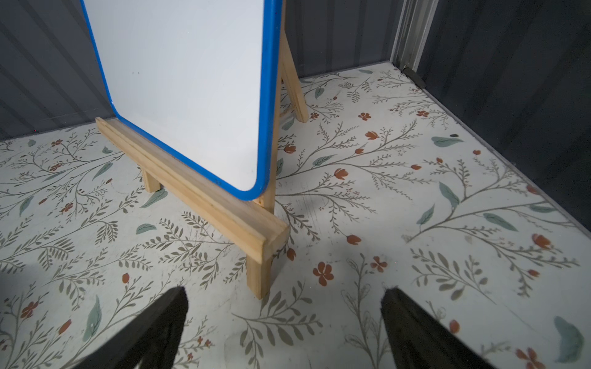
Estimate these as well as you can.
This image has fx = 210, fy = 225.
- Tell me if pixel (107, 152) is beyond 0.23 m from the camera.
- yes
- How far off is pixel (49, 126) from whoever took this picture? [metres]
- 0.415 m
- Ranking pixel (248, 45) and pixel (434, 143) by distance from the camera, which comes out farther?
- pixel (434, 143)
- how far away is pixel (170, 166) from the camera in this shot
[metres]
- 0.149 m
